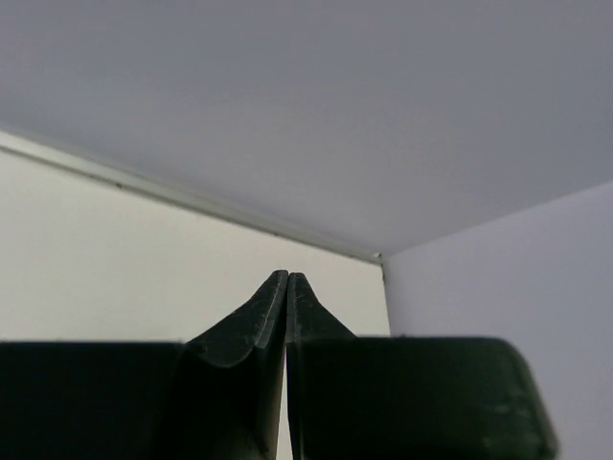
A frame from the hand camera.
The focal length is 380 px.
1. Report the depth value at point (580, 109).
Estimated at 464 millimeters.
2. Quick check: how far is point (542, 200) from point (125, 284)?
Around 733 millimeters.
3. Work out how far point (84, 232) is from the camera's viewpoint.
Approximately 484 millimeters.
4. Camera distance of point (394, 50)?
368 millimeters from the camera.
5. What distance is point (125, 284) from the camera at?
I'd estimate 498 millimeters.
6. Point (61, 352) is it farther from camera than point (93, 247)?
No
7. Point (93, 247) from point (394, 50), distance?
Best guess: 431 millimeters.
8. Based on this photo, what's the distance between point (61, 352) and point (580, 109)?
Just about 592 millimeters.
